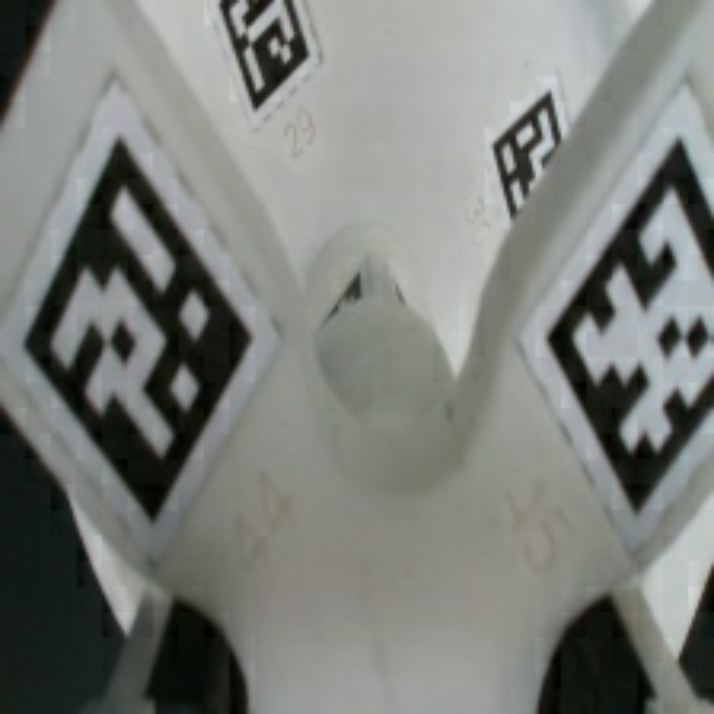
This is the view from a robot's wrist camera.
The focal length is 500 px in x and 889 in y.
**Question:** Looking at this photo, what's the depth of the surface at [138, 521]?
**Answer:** 2.5 inches

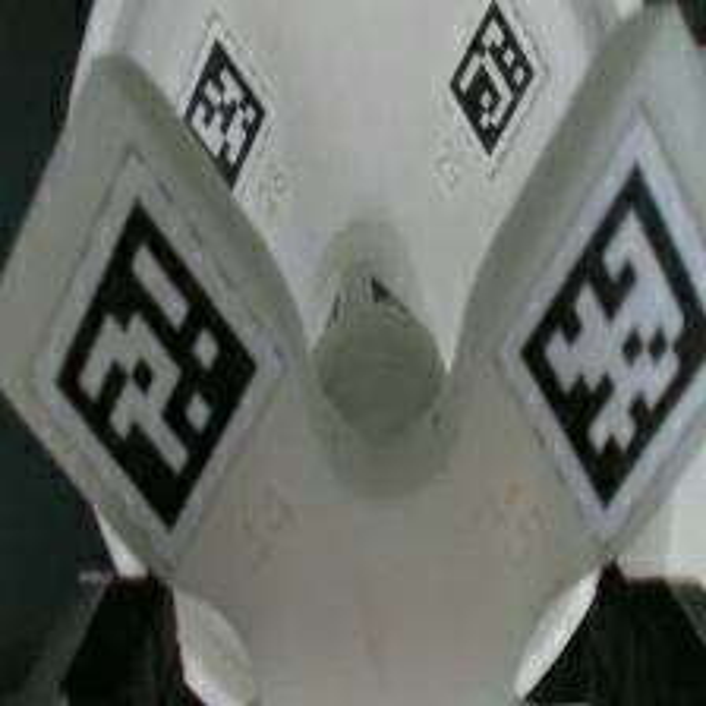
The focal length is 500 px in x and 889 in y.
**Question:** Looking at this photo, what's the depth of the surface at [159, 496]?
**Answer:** 2.4 inches

